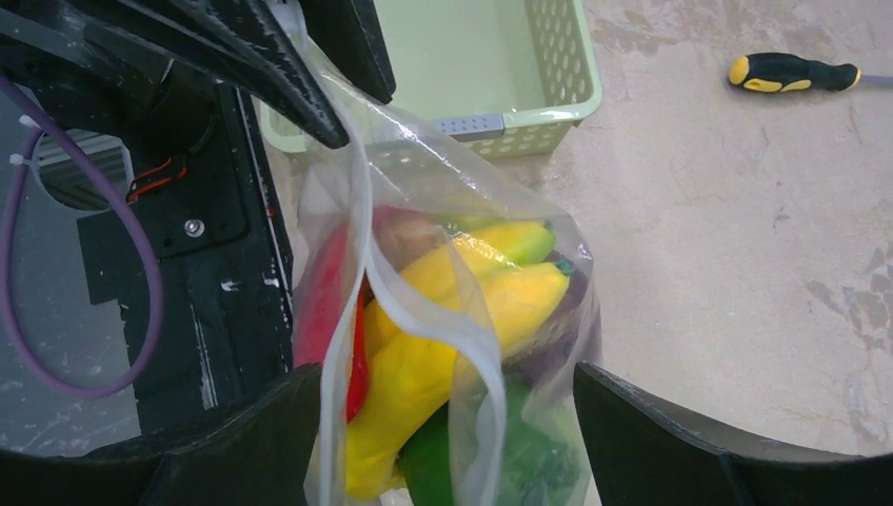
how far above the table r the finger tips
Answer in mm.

180

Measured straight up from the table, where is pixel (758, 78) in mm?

23

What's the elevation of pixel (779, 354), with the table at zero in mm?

0

